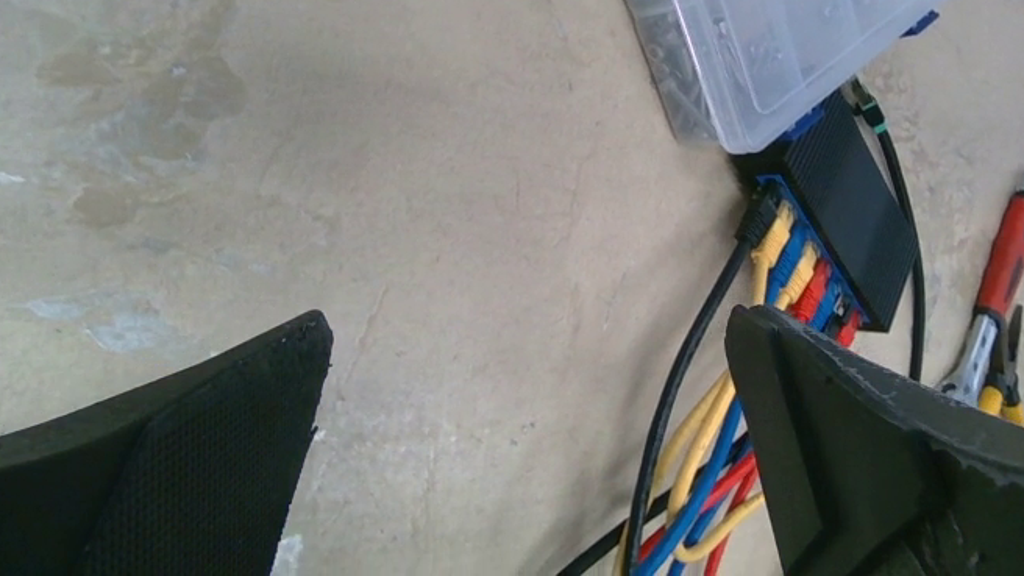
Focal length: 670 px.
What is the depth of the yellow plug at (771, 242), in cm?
33.1
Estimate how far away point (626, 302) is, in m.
0.30
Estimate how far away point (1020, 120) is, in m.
0.54
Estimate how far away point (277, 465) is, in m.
0.12
